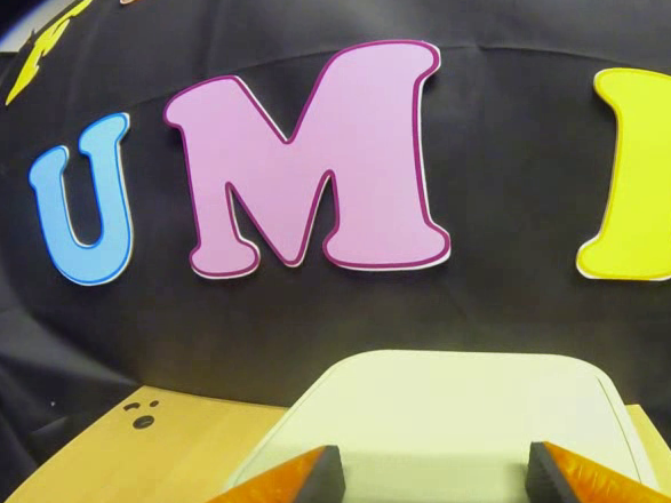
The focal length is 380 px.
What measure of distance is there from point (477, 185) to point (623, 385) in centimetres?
40.2

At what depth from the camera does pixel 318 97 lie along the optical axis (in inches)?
14.95

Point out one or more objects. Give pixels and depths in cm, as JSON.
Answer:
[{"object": "lid", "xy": [441, 422], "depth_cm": 17.1}]

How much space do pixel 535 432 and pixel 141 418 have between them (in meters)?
0.84

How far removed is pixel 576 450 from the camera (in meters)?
0.12

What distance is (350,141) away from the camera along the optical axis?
0.39 meters

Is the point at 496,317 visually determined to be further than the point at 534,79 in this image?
Yes

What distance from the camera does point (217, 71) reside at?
0.40 metres

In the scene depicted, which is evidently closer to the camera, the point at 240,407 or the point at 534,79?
the point at 534,79

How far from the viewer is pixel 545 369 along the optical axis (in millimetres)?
211

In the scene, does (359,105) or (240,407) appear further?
(240,407)

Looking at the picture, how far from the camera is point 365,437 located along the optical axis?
168 millimetres

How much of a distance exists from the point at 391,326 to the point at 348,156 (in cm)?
24.4

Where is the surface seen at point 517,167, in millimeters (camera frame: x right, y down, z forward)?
(182, -107, 345)

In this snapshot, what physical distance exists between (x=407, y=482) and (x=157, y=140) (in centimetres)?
52.7

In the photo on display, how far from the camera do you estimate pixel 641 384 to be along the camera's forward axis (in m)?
0.37

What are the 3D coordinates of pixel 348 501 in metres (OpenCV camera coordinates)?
(-0.002, 0.115, 0.120)

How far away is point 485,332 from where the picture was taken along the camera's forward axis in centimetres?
42.0
